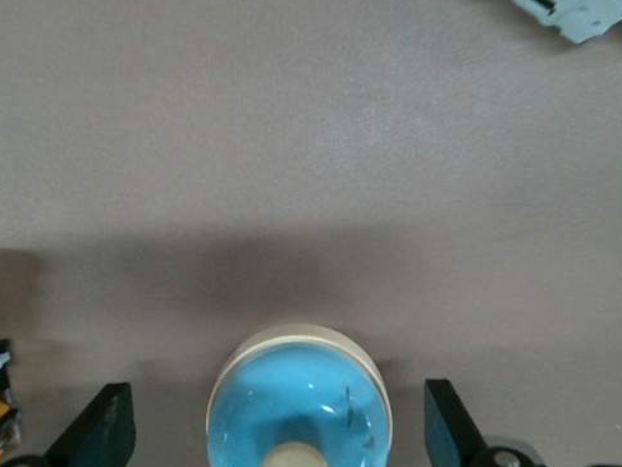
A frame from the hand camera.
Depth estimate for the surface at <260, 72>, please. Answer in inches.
6.7 in
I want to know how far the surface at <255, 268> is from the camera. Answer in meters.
0.178 m
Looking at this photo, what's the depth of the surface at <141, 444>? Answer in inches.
7.3 in
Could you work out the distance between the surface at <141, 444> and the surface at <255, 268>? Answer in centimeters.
7.8 cm
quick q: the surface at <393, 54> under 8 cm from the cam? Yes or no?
no
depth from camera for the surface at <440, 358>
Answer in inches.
7.1 in
